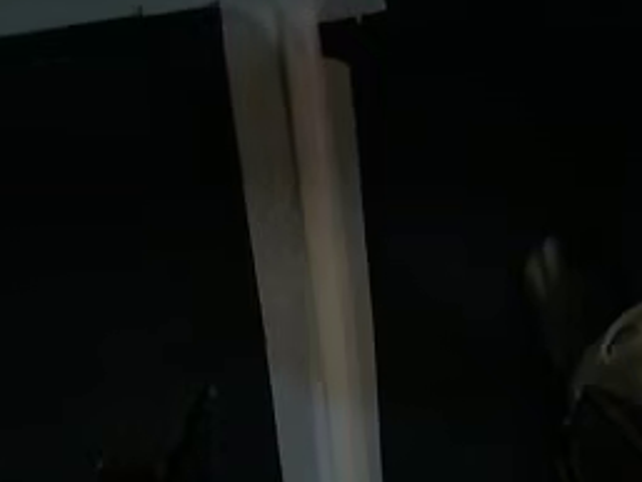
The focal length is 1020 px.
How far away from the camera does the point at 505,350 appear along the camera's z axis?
2.084 feet

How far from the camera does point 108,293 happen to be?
2.183ft

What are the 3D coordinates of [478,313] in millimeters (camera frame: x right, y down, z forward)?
(98, 46, 635)

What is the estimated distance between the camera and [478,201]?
0.630m

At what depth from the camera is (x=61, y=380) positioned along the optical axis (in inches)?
26.56

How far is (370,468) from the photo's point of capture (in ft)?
2.152

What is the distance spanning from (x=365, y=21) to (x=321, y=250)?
0.144 m

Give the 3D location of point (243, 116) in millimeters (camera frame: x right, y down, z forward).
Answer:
(-49, -78, 647)

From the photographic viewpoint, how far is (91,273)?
666 millimetres

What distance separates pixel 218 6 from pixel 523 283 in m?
0.256

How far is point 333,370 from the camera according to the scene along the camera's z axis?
65.2 centimetres

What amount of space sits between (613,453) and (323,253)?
0.544m

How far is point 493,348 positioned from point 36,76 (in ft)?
1.115

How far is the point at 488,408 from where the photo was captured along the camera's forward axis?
2.101 feet

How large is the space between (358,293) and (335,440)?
98 mm

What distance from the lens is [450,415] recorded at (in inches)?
25.38

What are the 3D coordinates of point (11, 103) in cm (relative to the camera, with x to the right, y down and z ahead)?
(-20.1, -8.9, 66.5)
